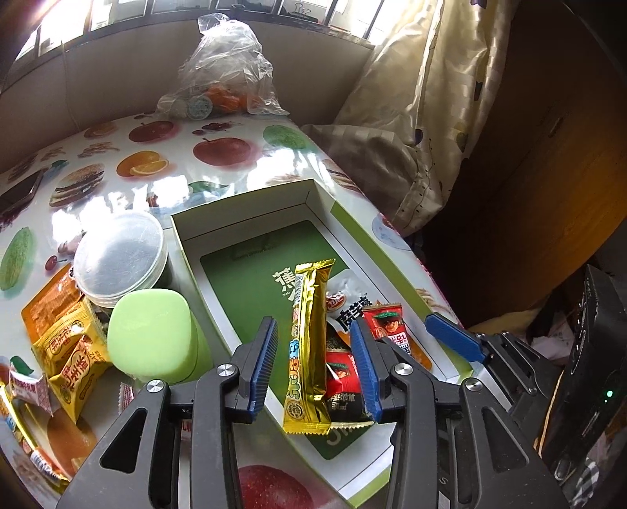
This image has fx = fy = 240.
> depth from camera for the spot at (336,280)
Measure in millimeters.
210 mm
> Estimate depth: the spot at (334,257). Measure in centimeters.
22.9 cm
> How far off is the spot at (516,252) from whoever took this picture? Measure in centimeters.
59.7 cm
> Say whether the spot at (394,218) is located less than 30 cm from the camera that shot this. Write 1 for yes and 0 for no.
0
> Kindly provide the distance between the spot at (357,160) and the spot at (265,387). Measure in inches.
21.9 in
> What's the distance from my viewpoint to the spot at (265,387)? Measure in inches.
3.3 in
